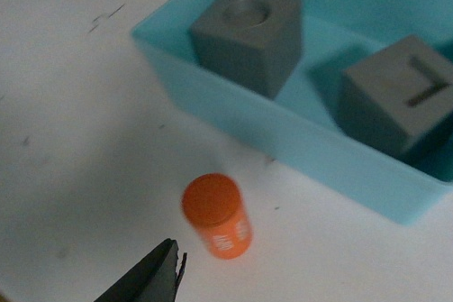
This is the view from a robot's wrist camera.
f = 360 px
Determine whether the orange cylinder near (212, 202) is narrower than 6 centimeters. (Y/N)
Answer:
Y
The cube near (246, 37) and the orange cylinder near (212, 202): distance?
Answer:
About 18.1 centimeters, straight-line.
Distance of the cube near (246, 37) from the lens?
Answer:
Roughly 36.1 centimeters.
